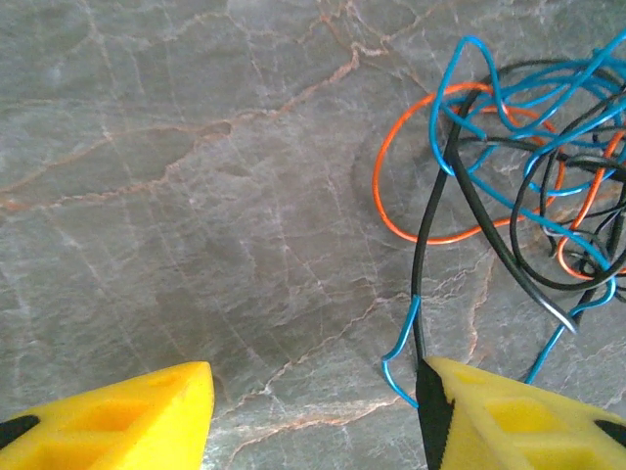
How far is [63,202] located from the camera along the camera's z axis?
11.2 cm

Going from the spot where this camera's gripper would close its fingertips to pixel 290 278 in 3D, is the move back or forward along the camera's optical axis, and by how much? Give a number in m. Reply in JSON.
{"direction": "forward", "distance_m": 0.036}

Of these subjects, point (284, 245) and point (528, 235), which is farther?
point (528, 235)

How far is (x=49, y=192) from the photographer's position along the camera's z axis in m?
0.111

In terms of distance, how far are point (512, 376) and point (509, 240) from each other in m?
0.055

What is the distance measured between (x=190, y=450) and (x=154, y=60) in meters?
0.110

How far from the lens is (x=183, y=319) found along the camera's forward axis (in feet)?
0.395

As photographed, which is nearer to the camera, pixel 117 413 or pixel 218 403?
pixel 117 413

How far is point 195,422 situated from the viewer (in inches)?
3.26

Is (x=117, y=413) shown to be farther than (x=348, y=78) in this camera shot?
No

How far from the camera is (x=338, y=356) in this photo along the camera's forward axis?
0.134m

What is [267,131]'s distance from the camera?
0.129 m

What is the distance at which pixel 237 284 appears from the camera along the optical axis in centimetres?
12.5

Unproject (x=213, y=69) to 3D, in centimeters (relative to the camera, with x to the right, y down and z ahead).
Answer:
(-3.1, -5.4, 12.4)

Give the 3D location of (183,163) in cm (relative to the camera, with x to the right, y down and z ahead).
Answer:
(-3.9, -2.3, 12.1)

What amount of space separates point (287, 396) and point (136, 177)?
0.086 meters

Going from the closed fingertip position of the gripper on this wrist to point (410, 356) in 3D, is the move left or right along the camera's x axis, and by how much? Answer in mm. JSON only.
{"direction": "right", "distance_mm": 36}

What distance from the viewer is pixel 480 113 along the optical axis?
0.497ft

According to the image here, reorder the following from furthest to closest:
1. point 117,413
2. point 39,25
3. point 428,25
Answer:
1. point 428,25
2. point 39,25
3. point 117,413

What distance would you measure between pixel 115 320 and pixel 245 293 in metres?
0.039

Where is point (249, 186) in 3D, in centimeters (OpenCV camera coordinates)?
(-1.9, -1.6, 12.7)

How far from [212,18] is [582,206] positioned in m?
0.165

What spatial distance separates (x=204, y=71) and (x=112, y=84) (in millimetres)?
28

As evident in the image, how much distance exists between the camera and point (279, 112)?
0.130m

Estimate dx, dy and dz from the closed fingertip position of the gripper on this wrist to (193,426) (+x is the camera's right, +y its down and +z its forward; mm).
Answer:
(-26, 6, -12)

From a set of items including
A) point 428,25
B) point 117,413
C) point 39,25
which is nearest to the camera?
point 117,413

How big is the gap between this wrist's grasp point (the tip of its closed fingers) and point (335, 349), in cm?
4.1
